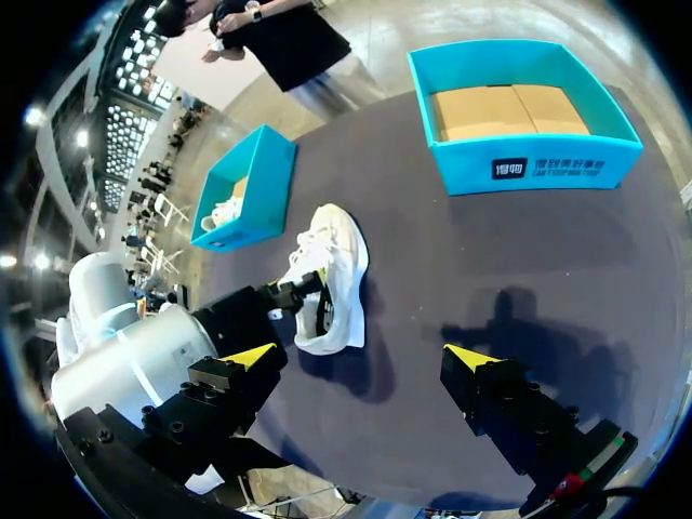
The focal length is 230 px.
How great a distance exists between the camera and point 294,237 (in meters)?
0.541

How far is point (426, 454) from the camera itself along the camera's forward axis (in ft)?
0.975

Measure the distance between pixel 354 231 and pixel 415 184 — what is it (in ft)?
0.492

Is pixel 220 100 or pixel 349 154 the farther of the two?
pixel 220 100

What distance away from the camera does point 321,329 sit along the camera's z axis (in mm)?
394

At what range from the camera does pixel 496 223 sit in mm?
322

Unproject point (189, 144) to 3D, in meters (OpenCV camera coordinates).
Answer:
(-5.540, -3.938, 4.998)

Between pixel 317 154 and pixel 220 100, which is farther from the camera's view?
pixel 220 100

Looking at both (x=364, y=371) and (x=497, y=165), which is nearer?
(x=497, y=165)

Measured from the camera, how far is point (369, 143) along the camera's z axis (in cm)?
48.2

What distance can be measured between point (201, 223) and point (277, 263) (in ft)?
1.088

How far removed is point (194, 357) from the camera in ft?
0.454

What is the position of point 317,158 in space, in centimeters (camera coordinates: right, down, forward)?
(-11.9, -29.2, 56.0)

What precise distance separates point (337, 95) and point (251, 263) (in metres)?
0.823

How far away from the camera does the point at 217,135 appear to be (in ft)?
11.845

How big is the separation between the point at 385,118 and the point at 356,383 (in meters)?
0.597

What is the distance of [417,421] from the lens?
32.3 centimetres
